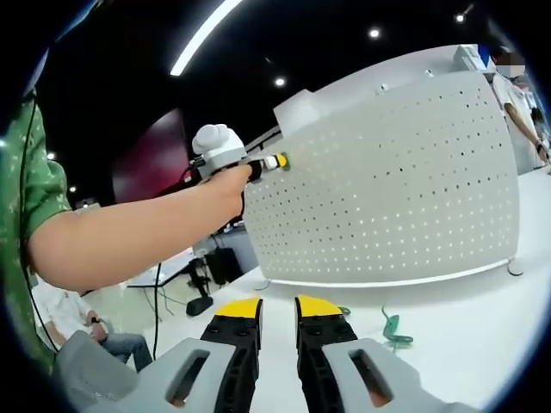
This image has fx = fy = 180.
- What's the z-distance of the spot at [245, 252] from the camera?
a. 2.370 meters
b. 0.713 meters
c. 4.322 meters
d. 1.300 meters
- a.
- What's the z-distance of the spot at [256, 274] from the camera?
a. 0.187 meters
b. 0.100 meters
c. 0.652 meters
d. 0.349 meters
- c.
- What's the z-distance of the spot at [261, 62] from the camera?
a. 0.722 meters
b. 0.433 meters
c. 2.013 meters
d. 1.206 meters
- c.
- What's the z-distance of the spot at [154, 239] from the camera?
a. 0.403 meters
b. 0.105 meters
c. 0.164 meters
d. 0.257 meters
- c.
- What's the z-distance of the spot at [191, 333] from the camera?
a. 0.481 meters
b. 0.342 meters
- b.
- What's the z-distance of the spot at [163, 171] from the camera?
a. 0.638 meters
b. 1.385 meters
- a.
